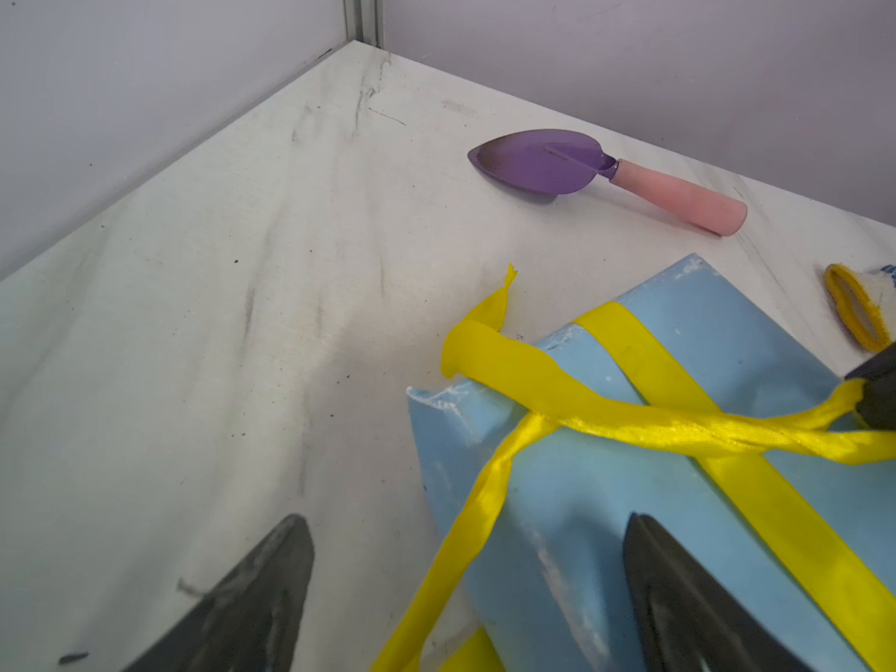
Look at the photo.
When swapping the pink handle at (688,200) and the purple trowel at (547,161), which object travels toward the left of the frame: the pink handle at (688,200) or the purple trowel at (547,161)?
the pink handle
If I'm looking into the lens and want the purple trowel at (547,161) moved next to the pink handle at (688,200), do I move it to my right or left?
left
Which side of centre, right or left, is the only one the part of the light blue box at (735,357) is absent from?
left
